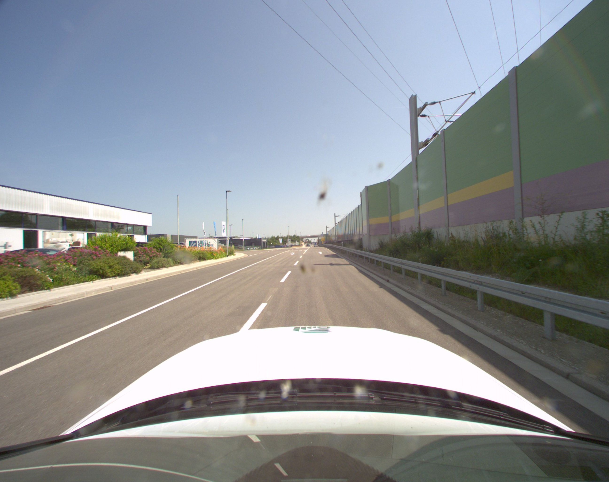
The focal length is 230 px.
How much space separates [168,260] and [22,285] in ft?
26.0

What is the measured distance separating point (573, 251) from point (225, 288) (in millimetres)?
9237

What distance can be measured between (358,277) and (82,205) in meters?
34.1

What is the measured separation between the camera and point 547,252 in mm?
5463

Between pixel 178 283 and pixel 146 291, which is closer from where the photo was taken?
pixel 146 291

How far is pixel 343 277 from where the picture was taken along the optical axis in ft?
31.7

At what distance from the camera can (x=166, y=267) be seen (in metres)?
15.4

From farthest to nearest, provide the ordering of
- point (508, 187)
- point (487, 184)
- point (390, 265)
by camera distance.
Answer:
1. point (390, 265)
2. point (487, 184)
3. point (508, 187)

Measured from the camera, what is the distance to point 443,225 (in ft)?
36.0

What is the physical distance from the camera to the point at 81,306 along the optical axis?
6758 mm

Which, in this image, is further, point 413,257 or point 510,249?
point 413,257

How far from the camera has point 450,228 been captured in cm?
1044

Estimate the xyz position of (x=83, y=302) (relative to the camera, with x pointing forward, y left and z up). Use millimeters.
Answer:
(7266, 7178, -1983)

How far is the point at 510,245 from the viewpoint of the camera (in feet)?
19.6

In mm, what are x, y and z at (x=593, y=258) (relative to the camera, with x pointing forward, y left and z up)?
(4467, -5576, -370)

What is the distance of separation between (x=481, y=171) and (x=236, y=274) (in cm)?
1154

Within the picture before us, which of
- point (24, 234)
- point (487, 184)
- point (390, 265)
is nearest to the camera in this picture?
point (487, 184)

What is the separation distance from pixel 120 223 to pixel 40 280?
29.4 m

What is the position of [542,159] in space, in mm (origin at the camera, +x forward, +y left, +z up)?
(6230, -6391, 2149)

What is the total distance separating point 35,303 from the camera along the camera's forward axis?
6.89 m

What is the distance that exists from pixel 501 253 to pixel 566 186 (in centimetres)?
236

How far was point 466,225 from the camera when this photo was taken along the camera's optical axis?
9299 mm
